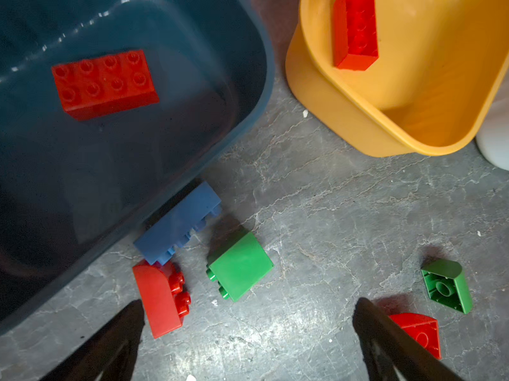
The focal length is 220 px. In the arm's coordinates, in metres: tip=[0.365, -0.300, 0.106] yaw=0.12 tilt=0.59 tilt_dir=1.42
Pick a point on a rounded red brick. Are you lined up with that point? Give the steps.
Rounded red brick: pixel (160, 297)
Going straight down, the gripper lands at: (231, 273)
Gap right in the picture ~ -0.048 m
Gap up in the picture ~ -0.013 m
Picture right, in the arm's axes = (cos(yaw), sin(yaw)) = (cos(0.12), sin(0.12)) = (0.993, 0.120)
Picture up, in the arm's axes = (-sin(yaw), cos(yaw)) = (-0.120, 0.993)
Move = gap right * picture right + gap up * picture up = -0.048 * (0.993, 0.120) + (-0.013) * (-0.120, 0.993) = (-0.046, -0.019) m
New position = tip + move = (0.365, -0.300) + (-0.046, -0.019) = (0.319, -0.319) m
Distance to move = sqrt((-0.046)**2 + (-0.019)**2) = 0.050 m
Lined up (within 0.02 m)? 0.050 >= 0.02, so no
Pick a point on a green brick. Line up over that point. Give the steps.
Green brick: pixel (240, 265)
Going straight down, the gripper lands at: (231, 273)
Gap right in the picture ~ 0.007 m
Gap up in the picture ~ 0.004 m
Picture right, in the arm's axes = (cos(yaw), sin(yaw)) = (cos(0.12), sin(0.12)) = (0.993, 0.120)
Picture up, in the arm's axes = (-sin(yaw), cos(yaw)) = (-0.120, 0.993)
Move = gap right * picture right + gap up * picture up = 0.007 * (0.993, 0.120) + 0.004 * (-0.120, 0.993) = (0.006, 0.005) m
New position = tip + move = (0.365, -0.300) + (0.006, 0.005) = (0.371, -0.295) m
Distance to move = sqrt(0.006**2 + 0.005**2) = 0.008 m
Lined up already (within 0.02 m)? 0.008 < 0.02, so yes
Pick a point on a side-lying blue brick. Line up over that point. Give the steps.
Side-lying blue brick: pixel (177, 224)
Going straight down, the gripper lands at: (231, 273)
Gap right in the picture ~ -0.038 m
Gap up in the picture ~ 0.033 m
Picture right, in the arm's axes = (cos(yaw), sin(yaw)) = (cos(0.12), sin(0.12)) = (0.993, 0.120)
Picture up, in the arm's axes = (-sin(yaw), cos(yaw)) = (-0.120, 0.993)
Move = gap right * picture right + gap up * picture up = -0.038 * (0.993, 0.120) + 0.033 * (-0.120, 0.993) = (-0.042, 0.028) m
New position = tip + move = (0.365, -0.300) + (-0.042, 0.028) = (0.323, -0.272) m
Distance to move = sqrt((-0.042)**2 + 0.028**2) = 0.050 m
Lined up already (within 0.02 m)? 0.050 >= 0.02, so no
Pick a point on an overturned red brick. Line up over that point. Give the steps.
Overturned red brick: pixel (357, 32)
Going straight down, the gripper lands at: (231, 273)
Gap right in the picture ~ 0.114 m
Gap up in the picture ~ 0.192 m
Picture right, in the arm's axes = (cos(yaw), sin(yaw)) = (cos(0.12), sin(0.12)) = (0.993, 0.120)
Picture up, in the arm's axes = (-sin(yaw), cos(yaw)) = (-0.120, 0.993)
Move = gap right * picture right + gap up * picture up = 0.114 * (0.993, 0.120) + 0.192 * (-0.120, 0.993) = (0.090, 0.204) m
New position = tip + move = (0.365, -0.300) + (0.090, 0.204) = (0.455, -0.096) m
Distance to move = sqrt(0.090**2 + 0.204**2) = 0.223 m
Lined up already (within 0.02 m)? 0.223 >= 0.02, so no
